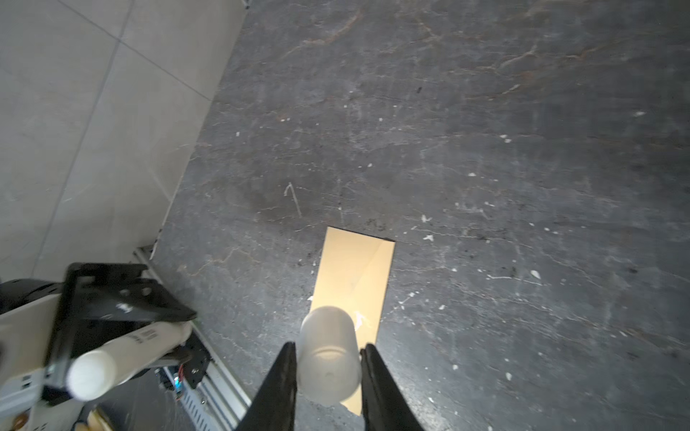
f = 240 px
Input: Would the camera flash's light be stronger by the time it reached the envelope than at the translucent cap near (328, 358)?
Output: No.
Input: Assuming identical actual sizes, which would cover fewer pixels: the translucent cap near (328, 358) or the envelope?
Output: The envelope.
